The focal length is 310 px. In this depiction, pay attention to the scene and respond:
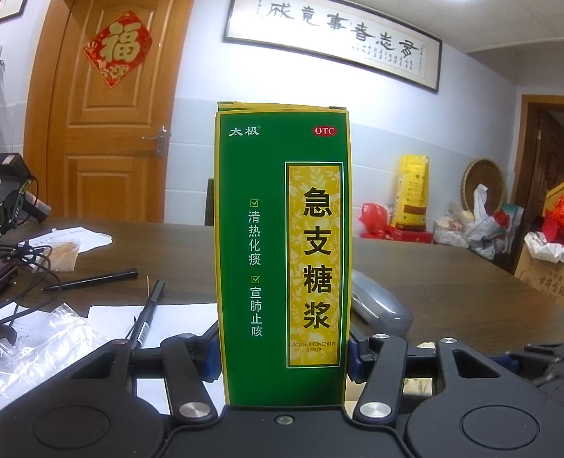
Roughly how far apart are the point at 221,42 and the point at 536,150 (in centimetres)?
278.2

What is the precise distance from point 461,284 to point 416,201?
151.5cm

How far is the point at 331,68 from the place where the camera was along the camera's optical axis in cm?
180.2

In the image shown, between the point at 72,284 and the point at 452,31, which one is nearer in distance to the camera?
the point at 72,284

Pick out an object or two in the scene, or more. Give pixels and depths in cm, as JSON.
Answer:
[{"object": "green syrup box", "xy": [283, 255], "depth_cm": 10.6}]

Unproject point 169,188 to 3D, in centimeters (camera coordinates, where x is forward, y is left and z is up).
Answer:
(179.0, 69.0, 25.2)

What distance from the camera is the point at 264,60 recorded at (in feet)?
5.629

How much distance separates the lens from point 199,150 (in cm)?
178.2

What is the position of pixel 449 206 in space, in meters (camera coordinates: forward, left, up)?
(2.208, -1.343, 0.198)

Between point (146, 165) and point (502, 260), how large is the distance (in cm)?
279.4

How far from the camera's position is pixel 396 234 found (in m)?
1.950

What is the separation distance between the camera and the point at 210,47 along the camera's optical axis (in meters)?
1.626

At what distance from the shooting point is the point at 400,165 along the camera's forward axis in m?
1.998

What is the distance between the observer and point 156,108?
156.0 cm

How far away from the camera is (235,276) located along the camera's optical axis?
10.7 cm

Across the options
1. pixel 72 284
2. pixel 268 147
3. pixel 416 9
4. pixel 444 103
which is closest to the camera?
pixel 268 147

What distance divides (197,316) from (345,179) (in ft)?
0.867
